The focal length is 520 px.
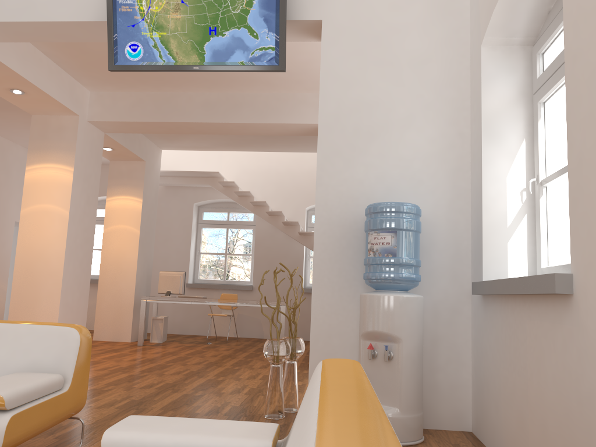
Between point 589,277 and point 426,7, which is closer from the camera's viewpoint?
point 589,277

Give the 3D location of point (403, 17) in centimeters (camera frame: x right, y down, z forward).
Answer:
(80, -158, 395)

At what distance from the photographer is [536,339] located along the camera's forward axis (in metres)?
2.39

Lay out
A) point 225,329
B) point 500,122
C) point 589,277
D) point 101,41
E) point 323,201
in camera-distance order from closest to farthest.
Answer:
point 589,277 < point 500,122 < point 323,201 < point 101,41 < point 225,329

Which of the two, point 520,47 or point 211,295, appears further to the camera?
point 211,295

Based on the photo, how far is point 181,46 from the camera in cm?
396

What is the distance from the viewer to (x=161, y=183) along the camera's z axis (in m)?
9.94

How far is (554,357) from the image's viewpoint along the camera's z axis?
2.18 m

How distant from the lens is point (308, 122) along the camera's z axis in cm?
645

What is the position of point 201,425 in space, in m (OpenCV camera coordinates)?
(-0.32, 0.67, 1.70)

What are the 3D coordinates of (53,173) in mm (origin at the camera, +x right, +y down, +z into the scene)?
(-3042, -627, 6430)

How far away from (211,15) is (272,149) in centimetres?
520

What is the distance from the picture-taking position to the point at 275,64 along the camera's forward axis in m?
3.91

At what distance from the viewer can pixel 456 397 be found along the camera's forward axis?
3.54 m

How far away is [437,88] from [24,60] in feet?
13.9

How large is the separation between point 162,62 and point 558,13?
276cm

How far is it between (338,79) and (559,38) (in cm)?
150

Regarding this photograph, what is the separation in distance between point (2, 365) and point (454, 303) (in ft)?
9.17

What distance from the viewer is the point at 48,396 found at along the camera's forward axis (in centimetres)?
241

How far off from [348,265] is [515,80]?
5.58ft

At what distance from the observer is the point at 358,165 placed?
150 inches

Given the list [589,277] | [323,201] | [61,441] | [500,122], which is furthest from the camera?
[323,201]

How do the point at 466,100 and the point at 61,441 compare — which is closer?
the point at 61,441
